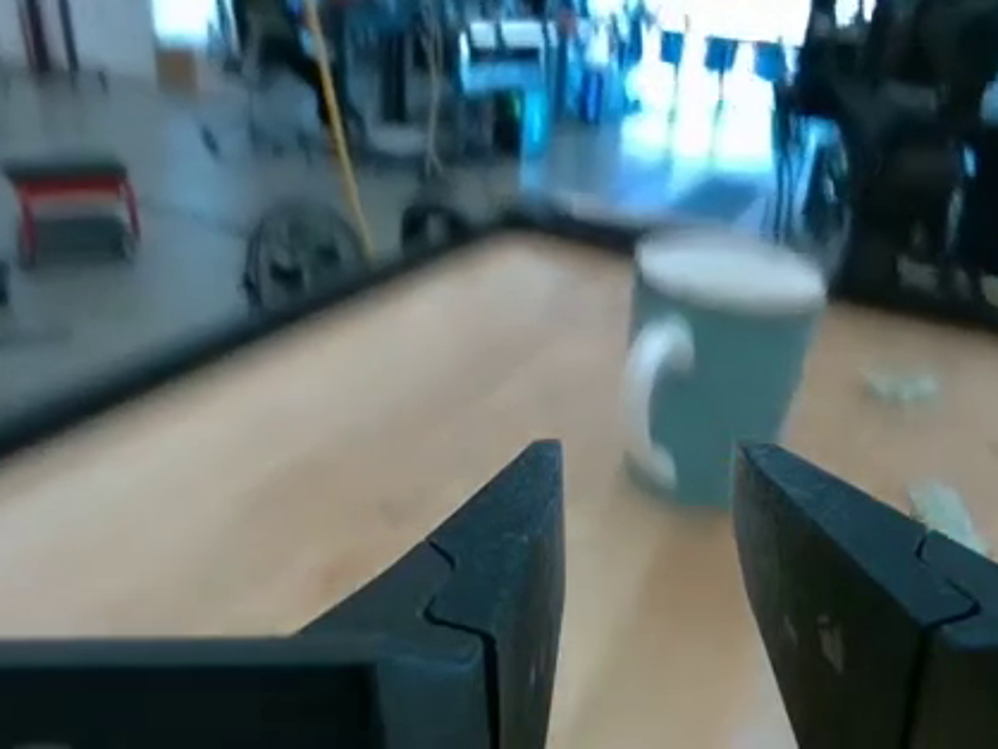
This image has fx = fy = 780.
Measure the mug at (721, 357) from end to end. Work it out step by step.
Real span ≈ 14.4 cm
Edge pixels: (707, 504), (734, 236)
Span in pixels = √((734 − 707)² + (504 − 236)²) = 269 px
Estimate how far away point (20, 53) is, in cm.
518.5
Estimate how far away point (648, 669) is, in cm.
29.5
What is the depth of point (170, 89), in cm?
553.0
